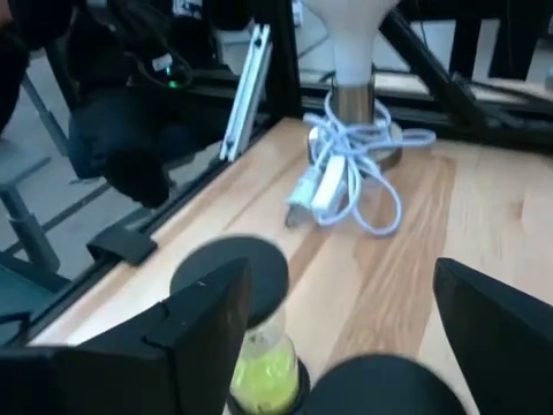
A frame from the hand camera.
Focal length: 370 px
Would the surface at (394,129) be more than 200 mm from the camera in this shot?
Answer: Yes.
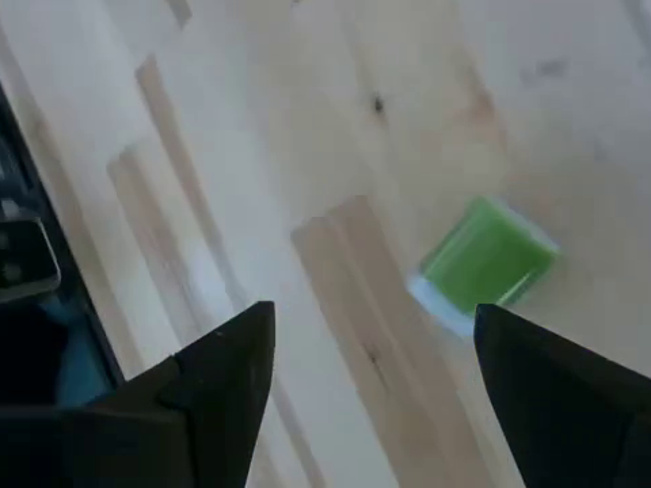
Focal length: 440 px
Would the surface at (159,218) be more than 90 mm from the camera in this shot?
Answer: Yes.
